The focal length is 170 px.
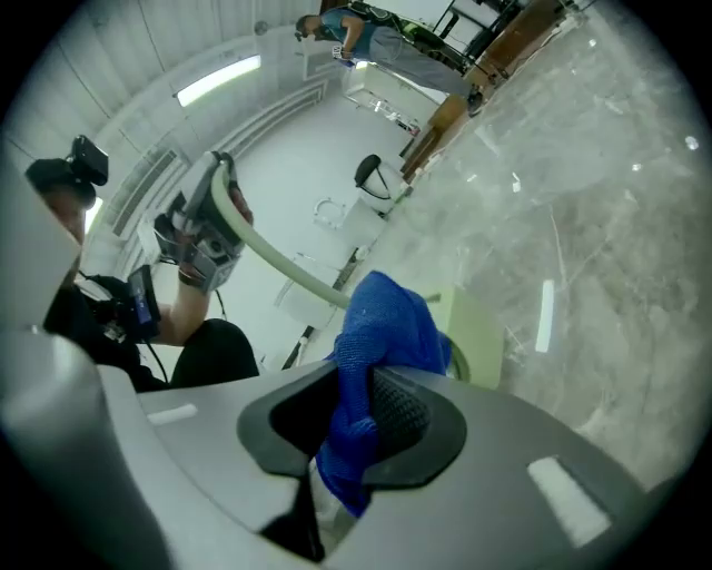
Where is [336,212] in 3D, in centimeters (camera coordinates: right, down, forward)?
(-23.4, -78.4, 188.3)

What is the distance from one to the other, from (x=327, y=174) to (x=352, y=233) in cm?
147.6

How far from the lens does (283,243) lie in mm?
2162

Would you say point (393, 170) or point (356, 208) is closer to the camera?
point (356, 208)

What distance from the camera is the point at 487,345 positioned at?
0.149 metres

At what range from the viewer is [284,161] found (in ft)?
7.437

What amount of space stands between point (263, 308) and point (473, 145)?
2480 mm

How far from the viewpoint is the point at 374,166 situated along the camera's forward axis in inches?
68.76

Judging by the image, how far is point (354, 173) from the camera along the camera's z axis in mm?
2546

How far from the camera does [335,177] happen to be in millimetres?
2455

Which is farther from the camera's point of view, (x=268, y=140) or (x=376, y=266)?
(x=268, y=140)

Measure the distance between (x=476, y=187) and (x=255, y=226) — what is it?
2483mm

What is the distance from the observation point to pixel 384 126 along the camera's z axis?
2.898 metres

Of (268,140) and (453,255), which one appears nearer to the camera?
(453,255)

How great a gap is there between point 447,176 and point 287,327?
2206 mm

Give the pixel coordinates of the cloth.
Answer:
(388, 322)

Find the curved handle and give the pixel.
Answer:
[279, 262]

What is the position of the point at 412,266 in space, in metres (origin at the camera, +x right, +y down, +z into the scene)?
(0.191, -0.042, 0.559)

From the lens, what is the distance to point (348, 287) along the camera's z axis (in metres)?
1.566
